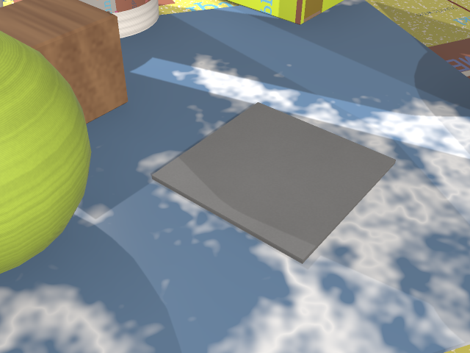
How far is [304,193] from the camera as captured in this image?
20.4 cm

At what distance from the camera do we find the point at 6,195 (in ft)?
0.452

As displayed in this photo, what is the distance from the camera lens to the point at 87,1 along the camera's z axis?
0.957 ft

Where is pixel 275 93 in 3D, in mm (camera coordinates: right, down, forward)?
(20, -40, 264)

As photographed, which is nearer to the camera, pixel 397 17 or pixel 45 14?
pixel 45 14

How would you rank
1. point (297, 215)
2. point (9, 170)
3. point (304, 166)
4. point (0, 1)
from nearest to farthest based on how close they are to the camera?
1. point (9, 170)
2. point (297, 215)
3. point (304, 166)
4. point (0, 1)

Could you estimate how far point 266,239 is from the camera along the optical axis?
186 millimetres

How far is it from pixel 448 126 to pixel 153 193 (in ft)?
0.442

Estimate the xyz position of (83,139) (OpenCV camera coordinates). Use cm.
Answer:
(-4.5, -1.1, 16.2)

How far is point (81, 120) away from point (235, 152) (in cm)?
7.5

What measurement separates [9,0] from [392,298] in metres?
0.309

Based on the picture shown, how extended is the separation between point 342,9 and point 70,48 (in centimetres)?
19.2

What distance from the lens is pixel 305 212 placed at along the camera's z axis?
0.196 m

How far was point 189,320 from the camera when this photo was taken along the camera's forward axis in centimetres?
16.2

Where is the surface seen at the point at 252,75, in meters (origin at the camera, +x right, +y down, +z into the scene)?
(0.009, -0.051, 0.278)

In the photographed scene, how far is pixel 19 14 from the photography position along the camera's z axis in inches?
8.93

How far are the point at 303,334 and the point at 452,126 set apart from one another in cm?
13.3

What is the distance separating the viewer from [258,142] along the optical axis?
22.9 cm

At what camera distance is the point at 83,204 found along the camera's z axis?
0.659ft

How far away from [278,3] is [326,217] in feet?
0.584

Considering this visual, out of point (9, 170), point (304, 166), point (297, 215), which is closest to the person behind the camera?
point (9, 170)

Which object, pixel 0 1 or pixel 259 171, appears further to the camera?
pixel 0 1

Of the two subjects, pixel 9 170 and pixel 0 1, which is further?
pixel 0 1
